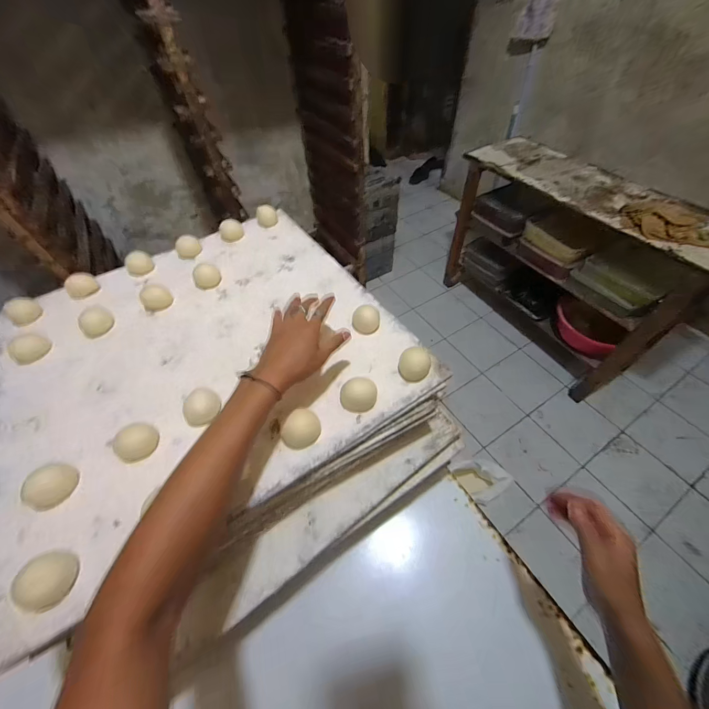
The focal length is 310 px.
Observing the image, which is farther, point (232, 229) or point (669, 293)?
point (669, 293)

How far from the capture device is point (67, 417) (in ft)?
1.398

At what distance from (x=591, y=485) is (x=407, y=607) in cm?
120.1

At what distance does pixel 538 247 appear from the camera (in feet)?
4.648

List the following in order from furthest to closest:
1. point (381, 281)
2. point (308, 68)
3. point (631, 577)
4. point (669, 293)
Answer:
point (381, 281), point (308, 68), point (669, 293), point (631, 577)

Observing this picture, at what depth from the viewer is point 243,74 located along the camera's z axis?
1446 millimetres

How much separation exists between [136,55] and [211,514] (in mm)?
1848

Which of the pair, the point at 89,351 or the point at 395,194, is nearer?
the point at 89,351

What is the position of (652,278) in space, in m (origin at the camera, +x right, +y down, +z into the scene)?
(1.041, -0.266, 1.081)

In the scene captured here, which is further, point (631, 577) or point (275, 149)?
point (275, 149)

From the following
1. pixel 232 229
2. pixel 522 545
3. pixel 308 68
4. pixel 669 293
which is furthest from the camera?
pixel 308 68

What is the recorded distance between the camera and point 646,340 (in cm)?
121.1

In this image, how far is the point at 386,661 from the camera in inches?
20.11

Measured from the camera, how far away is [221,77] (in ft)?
4.715

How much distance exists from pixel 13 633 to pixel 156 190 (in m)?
1.898

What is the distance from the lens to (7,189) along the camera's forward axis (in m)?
0.923

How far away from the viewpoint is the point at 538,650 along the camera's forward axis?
0.469m

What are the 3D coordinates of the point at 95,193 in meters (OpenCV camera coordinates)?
(-1.248, -0.773, 1.489)

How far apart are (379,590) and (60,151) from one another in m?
2.001

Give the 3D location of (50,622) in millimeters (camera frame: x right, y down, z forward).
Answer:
(-288, 254, 294)

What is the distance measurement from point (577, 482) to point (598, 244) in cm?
98.1

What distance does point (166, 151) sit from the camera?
1.539 meters

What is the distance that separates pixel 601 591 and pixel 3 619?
1.943 ft
